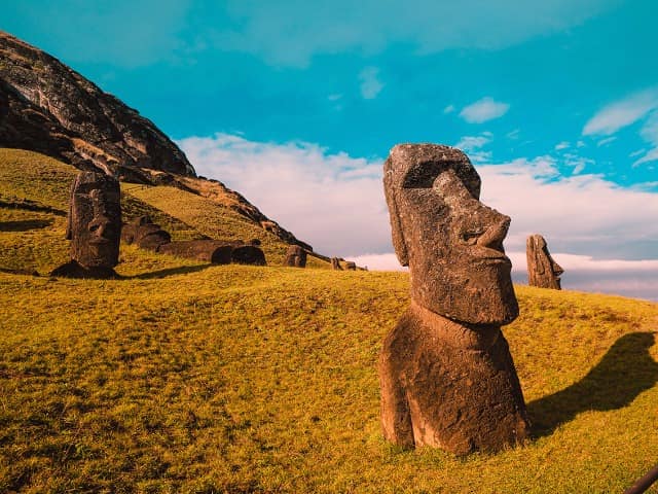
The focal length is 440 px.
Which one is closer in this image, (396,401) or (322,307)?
(396,401)

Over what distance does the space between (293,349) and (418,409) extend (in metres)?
5.54

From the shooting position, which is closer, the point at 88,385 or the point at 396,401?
the point at 396,401

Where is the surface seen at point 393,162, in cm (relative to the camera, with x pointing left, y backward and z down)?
(-106, -725, -140)

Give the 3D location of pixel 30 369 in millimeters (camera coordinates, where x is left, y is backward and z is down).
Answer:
(5689, -8359, 2340)

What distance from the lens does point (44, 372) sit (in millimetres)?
8406

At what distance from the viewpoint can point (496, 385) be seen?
651 cm

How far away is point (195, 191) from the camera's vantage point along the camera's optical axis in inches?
3110

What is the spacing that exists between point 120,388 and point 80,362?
52.3 inches

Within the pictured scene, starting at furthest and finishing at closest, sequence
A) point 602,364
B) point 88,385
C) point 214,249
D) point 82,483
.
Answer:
point 214,249, point 602,364, point 88,385, point 82,483

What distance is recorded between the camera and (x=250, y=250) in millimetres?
25578

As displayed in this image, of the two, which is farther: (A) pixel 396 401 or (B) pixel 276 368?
(B) pixel 276 368

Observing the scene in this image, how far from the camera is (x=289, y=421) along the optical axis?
836 cm

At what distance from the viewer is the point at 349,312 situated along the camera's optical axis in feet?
46.5

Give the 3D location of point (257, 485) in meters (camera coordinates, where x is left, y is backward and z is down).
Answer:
(0.99, -6.10, 3.31)

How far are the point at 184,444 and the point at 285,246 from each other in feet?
108

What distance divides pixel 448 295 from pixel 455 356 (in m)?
0.93

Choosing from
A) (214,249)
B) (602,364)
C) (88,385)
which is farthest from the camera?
(214,249)

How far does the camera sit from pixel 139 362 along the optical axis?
9.78 m

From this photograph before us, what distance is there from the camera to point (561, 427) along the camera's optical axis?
703 cm

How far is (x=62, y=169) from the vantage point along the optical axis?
139 feet

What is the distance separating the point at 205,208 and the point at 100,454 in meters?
45.7

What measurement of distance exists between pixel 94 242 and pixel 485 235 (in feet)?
55.7
